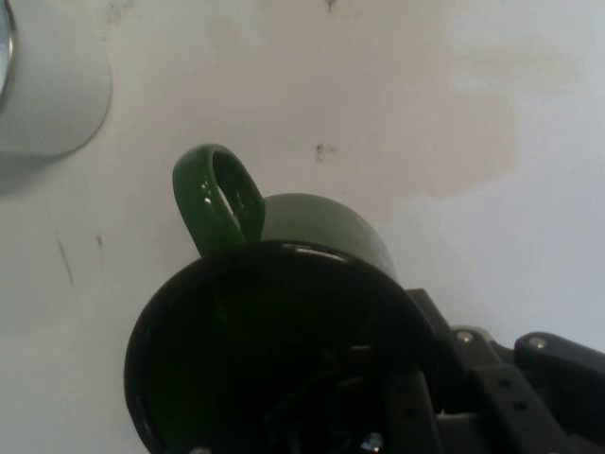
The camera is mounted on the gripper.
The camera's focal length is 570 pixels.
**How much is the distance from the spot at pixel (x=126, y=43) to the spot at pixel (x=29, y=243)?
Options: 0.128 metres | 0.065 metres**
0.128 metres

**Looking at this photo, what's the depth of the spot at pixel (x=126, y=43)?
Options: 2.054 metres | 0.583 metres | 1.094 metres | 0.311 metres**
0.311 metres

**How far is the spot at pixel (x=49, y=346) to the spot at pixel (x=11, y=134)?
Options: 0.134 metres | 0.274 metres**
0.134 metres

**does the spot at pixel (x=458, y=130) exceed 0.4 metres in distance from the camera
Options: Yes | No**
No

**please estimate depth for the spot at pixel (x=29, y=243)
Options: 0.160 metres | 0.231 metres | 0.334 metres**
0.334 metres

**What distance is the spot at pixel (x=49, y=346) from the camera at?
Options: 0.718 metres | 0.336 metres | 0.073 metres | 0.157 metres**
0.336 metres

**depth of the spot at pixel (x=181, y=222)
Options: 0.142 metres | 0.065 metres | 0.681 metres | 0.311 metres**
0.311 metres

